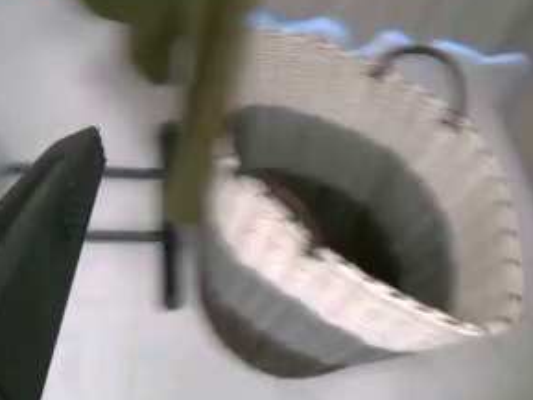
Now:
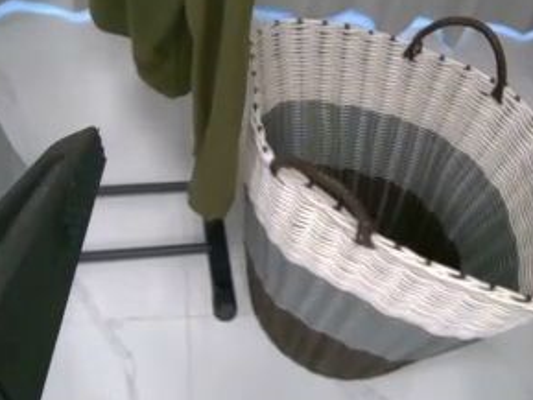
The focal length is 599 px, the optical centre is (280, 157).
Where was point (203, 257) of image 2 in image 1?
[156, 246]
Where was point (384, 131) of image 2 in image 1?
[345, 145]
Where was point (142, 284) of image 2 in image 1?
[93, 267]
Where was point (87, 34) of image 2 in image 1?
[61, 8]
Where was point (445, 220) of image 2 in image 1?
[393, 237]
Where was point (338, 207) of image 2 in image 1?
[294, 218]
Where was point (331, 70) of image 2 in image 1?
[301, 80]
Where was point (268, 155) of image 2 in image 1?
[234, 161]
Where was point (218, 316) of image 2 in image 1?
[165, 305]
